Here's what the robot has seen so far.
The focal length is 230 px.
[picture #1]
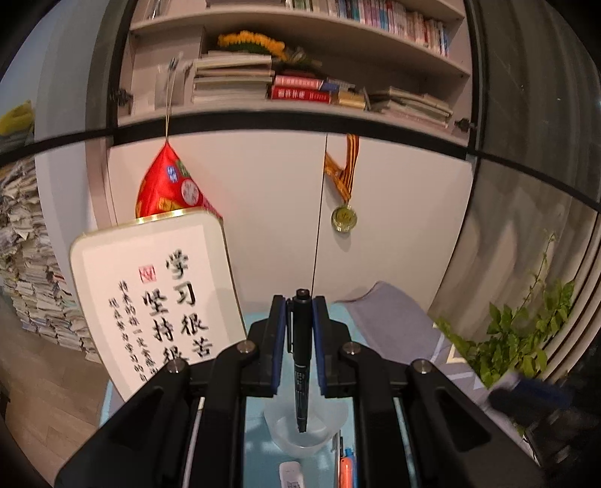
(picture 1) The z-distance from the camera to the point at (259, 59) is four hundred one millimetres.
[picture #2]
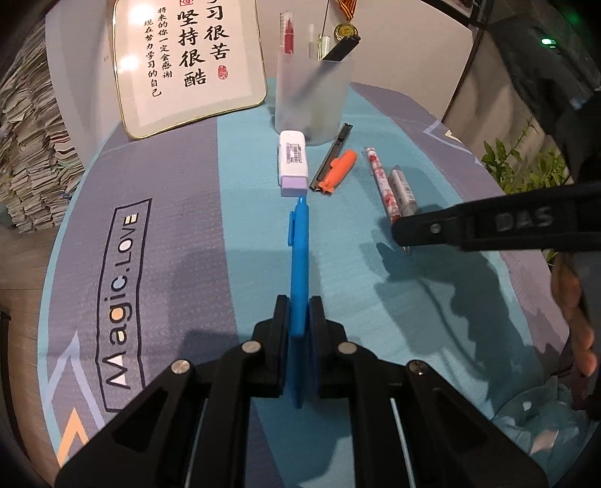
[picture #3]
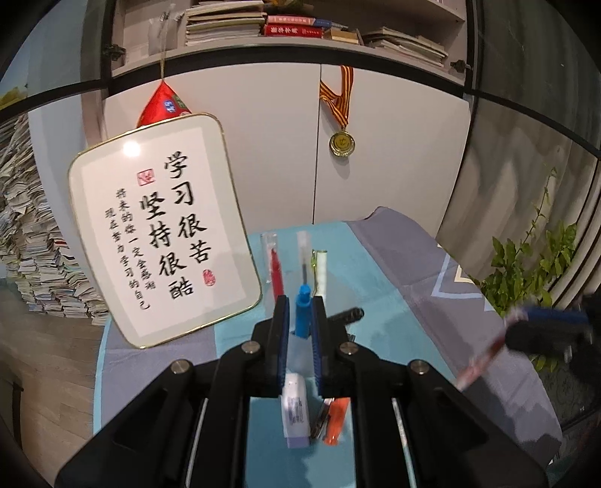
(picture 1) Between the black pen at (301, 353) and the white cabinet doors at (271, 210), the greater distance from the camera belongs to the white cabinet doors.
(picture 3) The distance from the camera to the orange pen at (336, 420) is one hundred seventy-one millimetres.
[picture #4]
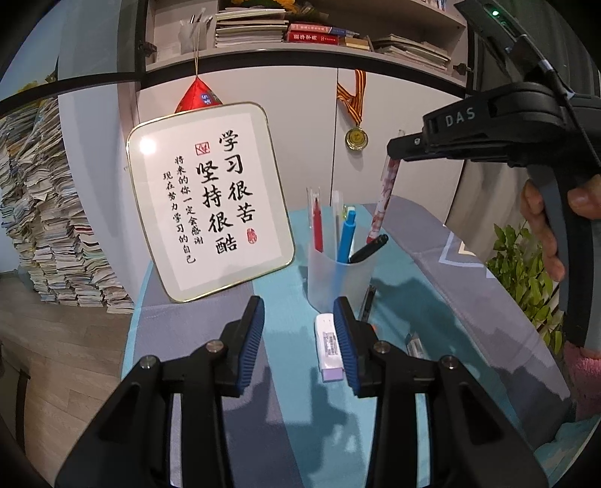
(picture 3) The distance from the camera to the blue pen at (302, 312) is one hundred thirty millimetres.
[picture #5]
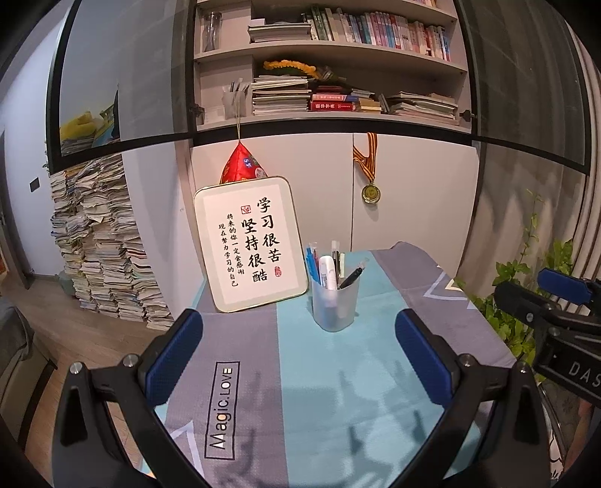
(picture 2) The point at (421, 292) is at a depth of one hundred forty-seven millimetres.
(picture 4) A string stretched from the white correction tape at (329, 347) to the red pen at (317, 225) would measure one hundred twenty-seven millimetres.
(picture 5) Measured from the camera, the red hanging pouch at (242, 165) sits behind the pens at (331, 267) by two hundred forty-two millimetres.
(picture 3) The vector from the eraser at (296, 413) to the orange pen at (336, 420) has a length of forty-one millimetres.
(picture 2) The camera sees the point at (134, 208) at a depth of one hundred fifty-seven millimetres.
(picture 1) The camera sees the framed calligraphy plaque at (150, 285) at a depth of two hundred five millimetres.
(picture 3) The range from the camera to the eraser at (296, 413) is one hundred seventy millimetres.
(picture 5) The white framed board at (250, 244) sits four hundred twenty-nine millimetres from the camera.
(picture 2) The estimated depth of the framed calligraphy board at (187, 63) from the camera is one hundred eighty-nine millimetres.
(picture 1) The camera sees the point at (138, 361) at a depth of one hundred ninety millimetres.
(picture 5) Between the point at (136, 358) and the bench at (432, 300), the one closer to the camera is the point at (136, 358).
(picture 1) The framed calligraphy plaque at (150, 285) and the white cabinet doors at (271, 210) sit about three hundred fifty-four millimetres from each other.
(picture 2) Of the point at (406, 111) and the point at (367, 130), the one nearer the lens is the point at (367, 130).
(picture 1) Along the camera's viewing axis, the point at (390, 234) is six hundred twenty-eight millimetres out.
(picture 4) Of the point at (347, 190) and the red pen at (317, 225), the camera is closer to the red pen at (317, 225).
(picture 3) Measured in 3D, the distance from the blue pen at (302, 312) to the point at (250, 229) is five hundred twenty-six millimetres.
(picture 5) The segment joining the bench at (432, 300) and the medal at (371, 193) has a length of four hundred seventeen millimetres.
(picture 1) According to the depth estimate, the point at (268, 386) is sixty-four millimetres from the camera.
